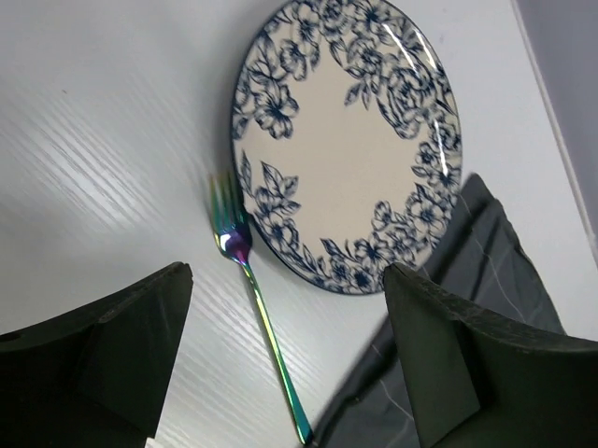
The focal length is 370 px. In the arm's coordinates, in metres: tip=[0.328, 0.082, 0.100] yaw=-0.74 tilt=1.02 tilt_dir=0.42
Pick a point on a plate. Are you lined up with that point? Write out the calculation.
Plate: pixel (346, 130)
Spot straight below the gripper: (212, 257)
Gap right in the image ≈ 0.098 m
Gap up in the image ≈ 0.090 m
Image right, in the arm's axes = (cos(yaw), sin(yaw)) = (cos(-0.74), sin(-0.74)) = (0.738, -0.674)
Image up, in the arm's axes = (-sin(yaw), cos(yaw)) = (0.674, 0.738)
Move = gap right · image right + gap up · image up = 0.098 · (0.738, -0.674) + 0.090 · (0.674, 0.738) = (0.133, 0.000) m
New position = tip + move = (0.328, 0.082) + (0.133, 0.000) = (0.461, 0.082) m
Distance to move = √(0.133² + 0.000²) = 0.133 m
Lined up (within 0.02 m)? 0.133 ≥ 0.02, so no
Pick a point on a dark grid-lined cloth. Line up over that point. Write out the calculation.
Dark grid-lined cloth: pixel (480, 263)
Spot straight below the gripper: (212, 257)
Gap right in the image ≈ 0.280 m
Gap up in the image ≈ -0.019 m
Image right, in the arm's axes = (cos(yaw), sin(yaw)) = (cos(-0.74), sin(-0.74)) = (0.738, -0.674)
Image up, in the arm's axes = (-sin(yaw), cos(yaw)) = (0.674, 0.738)
Move = gap right · image right + gap up · image up = 0.280 · (0.738, -0.674) + (-0.019) · (0.674, 0.738) = (0.194, -0.203) m
New position = tip + move = (0.328, 0.082) + (0.194, -0.203) = (0.522, -0.121) m
Distance to move = √(0.194² + (-0.203)²) = 0.281 m
Already lined up (within 0.02 m)? 0.281 ≥ 0.02, so no
